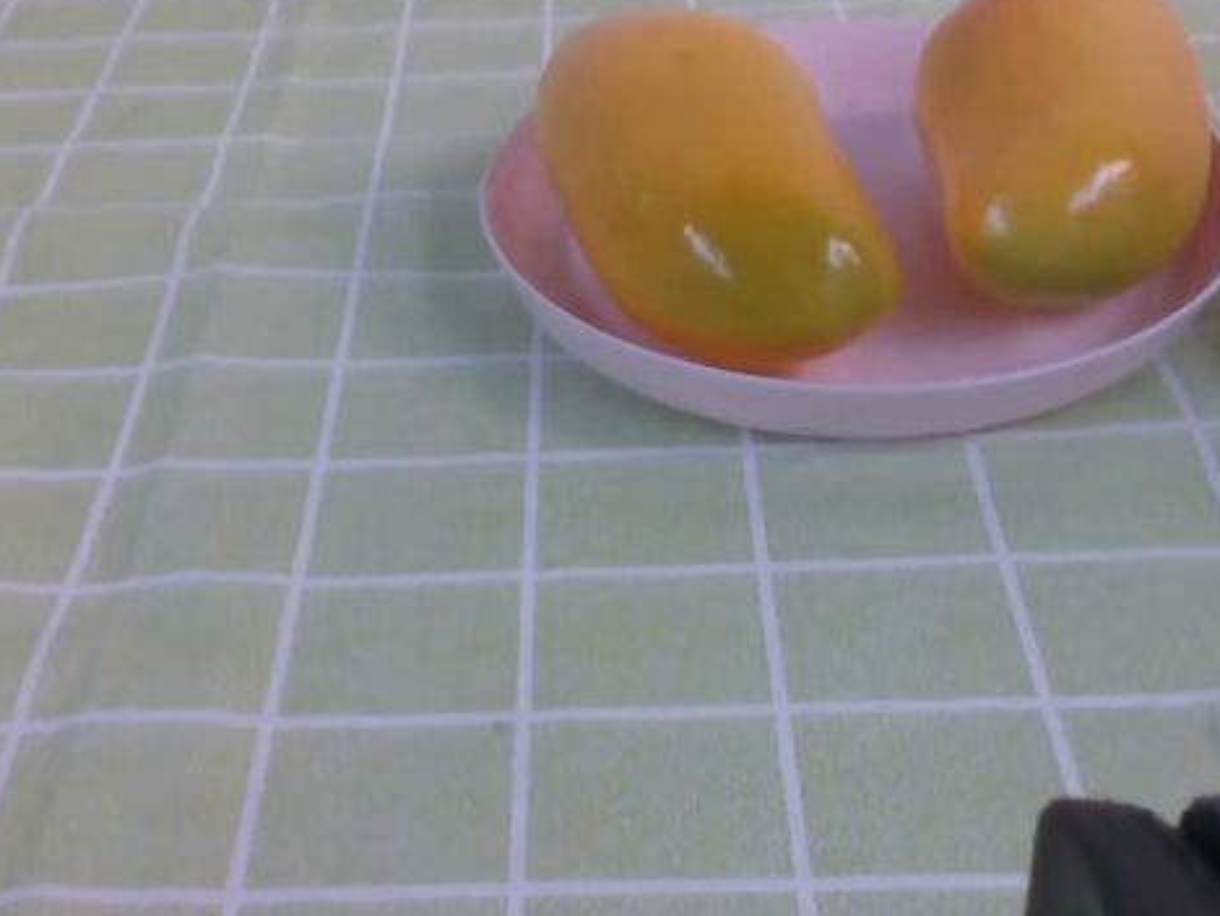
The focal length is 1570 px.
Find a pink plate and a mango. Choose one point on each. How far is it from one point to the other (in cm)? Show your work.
Pink plate: pixel (961, 363), depth ≈ 36.7 cm
Mango: pixel (711, 199), depth ≈ 33.7 cm
Gap across the image ≈ 6.9 cm
Depth gap = 36.7 - 33.7 = 3.0 cm
Total distance = √(gap across the image² + depth gap²) = √(6.9² + 3.0²) = 7.5 cm
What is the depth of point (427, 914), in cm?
26.2
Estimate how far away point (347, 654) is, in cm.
31.0
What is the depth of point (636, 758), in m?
0.284
